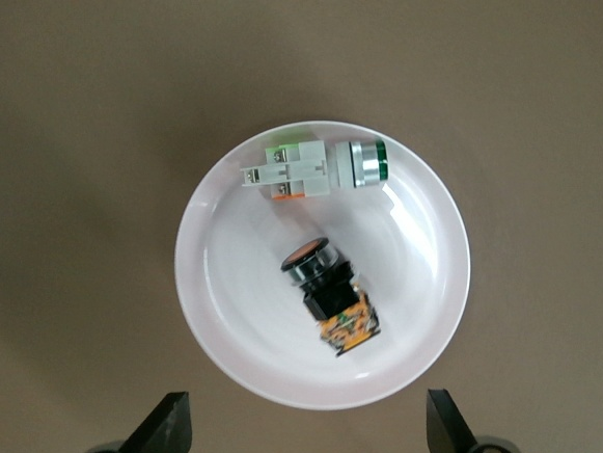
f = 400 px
Would the plate make it through a 10 inches-wide passage?
yes
